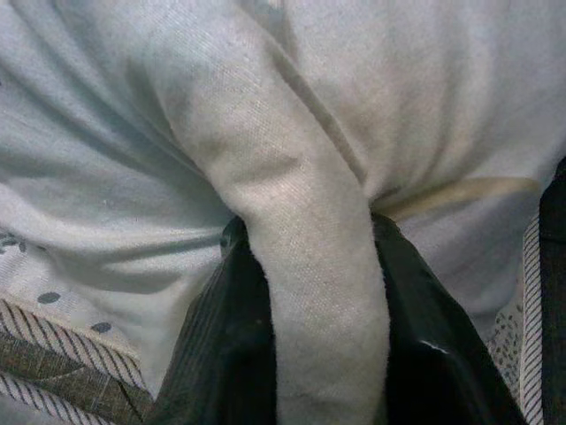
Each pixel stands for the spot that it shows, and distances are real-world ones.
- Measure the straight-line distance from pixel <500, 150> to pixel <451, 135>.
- The direct distance between pixel <500, 150> and pixel <451, 135> works out to 2.5 cm.
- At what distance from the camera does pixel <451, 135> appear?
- Seen from the camera, pixel <451, 135> lies at a depth of 8.7 cm.
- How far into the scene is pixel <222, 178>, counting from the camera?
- Seen from the camera, pixel <222, 178> lies at a depth of 6.2 cm.
